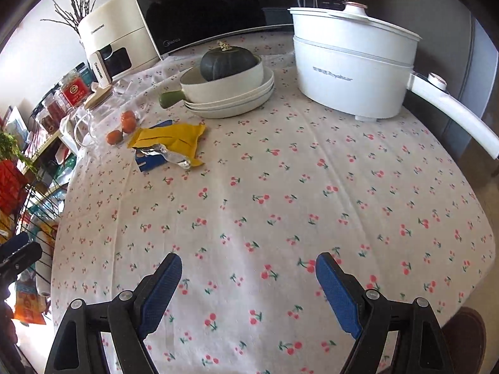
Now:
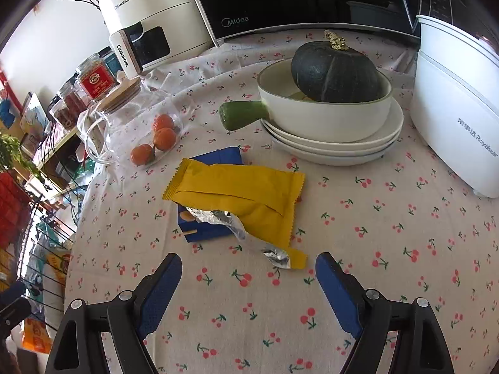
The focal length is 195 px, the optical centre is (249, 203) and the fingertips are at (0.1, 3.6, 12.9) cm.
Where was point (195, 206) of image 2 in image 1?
[144, 146]
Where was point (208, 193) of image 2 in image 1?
[151, 138]
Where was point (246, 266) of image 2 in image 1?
[170, 174]
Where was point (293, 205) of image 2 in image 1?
[196, 139]
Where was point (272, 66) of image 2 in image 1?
[192, 69]
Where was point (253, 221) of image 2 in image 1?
[173, 147]
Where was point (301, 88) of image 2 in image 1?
[204, 77]
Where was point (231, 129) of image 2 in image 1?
[165, 108]
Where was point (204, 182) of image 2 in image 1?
[149, 134]
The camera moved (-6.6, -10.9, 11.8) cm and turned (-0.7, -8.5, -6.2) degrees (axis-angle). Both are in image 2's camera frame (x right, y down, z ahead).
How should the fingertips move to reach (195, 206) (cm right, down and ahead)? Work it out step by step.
In image 1: (144, 146)
Lens distortion: too large to triangulate
Depth ≈ 16.1 cm
Right of the camera ≈ -4.6 cm
Down from the camera ≈ 0.3 cm
From the fingertips = (right, down, depth) - fingertips = (-4.6, 0.3, 16.1) - (0.1, 3.6, 12.9) = (-4.7, -3.3, 3.2) cm
Between the fingers? no
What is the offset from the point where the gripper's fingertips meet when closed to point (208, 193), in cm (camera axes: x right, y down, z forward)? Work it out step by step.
In image 1: (151, 138)
Lens distortion: too large to triangulate
Depth ≈ 16.2 cm
Right of the camera = (x - centre x) * depth / focal length = (208 - 249) * 16.2 / 195 = -3.4 cm
Down from the camera = (y - centre y) * depth / focal length = (193 - 203) * 16.2 / 195 = -0.8 cm
From the fingertips = (right, down, depth) - fingertips = (-3.4, -0.8, 16.2) - (0.1, 3.6, 12.9) = (-3.5, -4.4, 3.3) cm
Between the fingers? no
